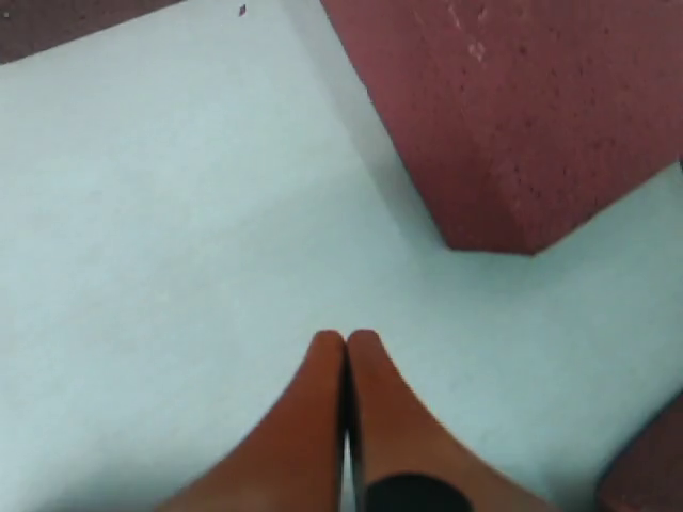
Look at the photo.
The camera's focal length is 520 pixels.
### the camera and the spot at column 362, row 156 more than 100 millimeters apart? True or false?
True

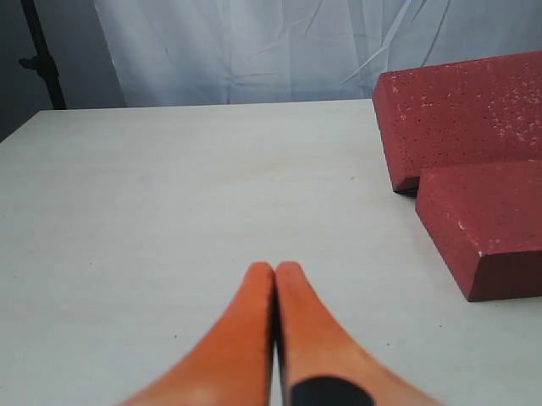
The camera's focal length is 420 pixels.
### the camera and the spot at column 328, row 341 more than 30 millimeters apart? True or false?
True

